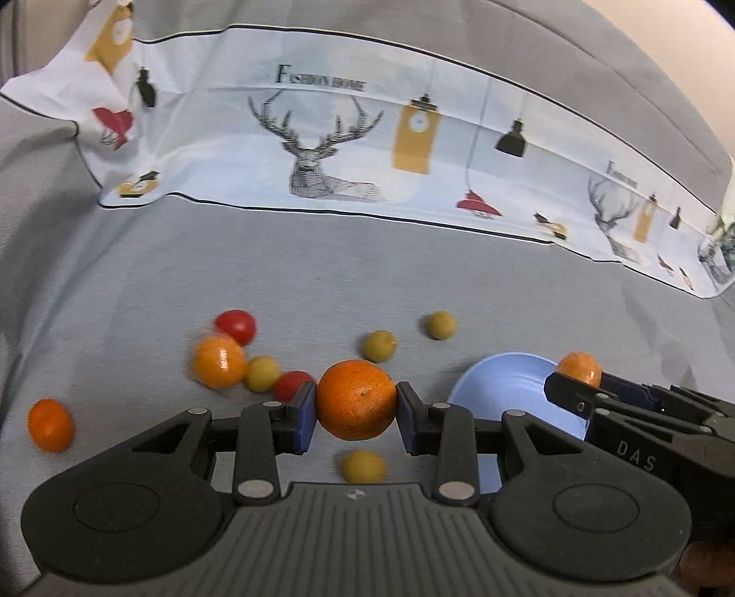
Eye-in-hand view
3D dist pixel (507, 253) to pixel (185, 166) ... 18 inches
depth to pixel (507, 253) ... 17 inches
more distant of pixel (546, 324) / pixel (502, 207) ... pixel (502, 207)
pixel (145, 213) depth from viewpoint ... 13 inches
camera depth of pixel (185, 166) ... 15 inches
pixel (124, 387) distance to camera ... 8 inches
